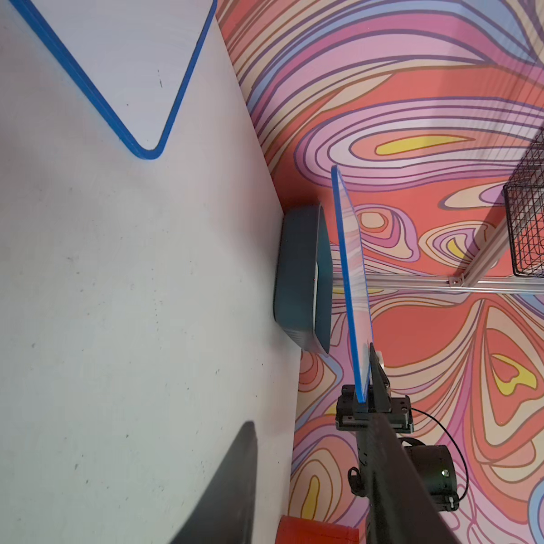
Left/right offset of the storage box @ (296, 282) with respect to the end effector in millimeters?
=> Approximately 10 mm to the left.
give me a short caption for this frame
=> Gripper holding a blue-edged board
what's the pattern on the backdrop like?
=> It has swirling, psychedelic bands and loops in red-orange, pink, purple, blue, cream and yellow.
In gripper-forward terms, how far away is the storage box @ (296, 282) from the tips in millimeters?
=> The storage box @ (296, 282): 386 mm.
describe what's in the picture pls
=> A sideways view of a white, lightly speckled surface with a dark teal bin, a red object at the edge and blue-edged white boards, one of them at a black gripper, against a colourful swirly backdrop with a metal rail and a black wire basket.
